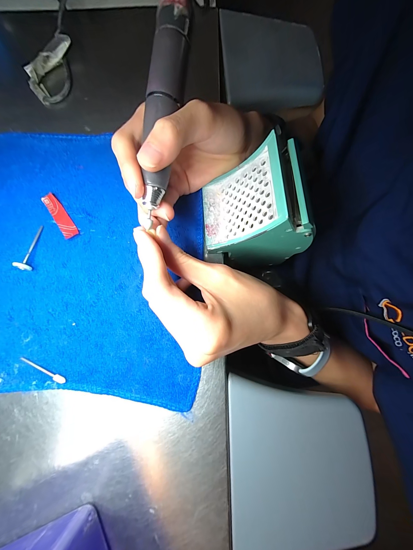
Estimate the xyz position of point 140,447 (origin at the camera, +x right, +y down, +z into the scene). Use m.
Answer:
(-0.057, 0.150, 0.189)

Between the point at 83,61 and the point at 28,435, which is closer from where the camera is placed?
the point at 28,435

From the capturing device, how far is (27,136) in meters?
0.241

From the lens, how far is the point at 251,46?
293 mm

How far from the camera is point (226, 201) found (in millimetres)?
219

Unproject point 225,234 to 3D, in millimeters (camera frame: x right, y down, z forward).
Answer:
(19, -41, 217)

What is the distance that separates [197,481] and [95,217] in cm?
26.3

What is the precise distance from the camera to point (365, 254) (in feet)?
0.688

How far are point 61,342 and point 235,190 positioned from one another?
219 mm

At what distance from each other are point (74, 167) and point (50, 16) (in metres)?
0.236

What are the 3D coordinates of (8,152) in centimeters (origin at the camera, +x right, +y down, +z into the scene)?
(-21.8, -13.5, 23.9)

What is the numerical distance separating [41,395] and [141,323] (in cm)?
10.6

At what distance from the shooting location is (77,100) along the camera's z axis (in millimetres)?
254

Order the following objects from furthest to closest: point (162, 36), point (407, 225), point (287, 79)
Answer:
point (287, 79) → point (407, 225) → point (162, 36)

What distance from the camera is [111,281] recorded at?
0.214 meters

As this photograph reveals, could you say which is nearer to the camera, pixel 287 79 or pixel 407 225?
pixel 407 225

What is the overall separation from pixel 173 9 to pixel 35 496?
0.388m

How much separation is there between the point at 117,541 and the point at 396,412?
0.301 m

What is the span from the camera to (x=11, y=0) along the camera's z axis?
0.927ft

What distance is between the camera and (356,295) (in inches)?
10.08

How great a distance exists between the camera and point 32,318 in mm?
206

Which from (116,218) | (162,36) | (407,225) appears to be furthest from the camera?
(116,218)

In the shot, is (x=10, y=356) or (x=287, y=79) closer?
(x=10, y=356)
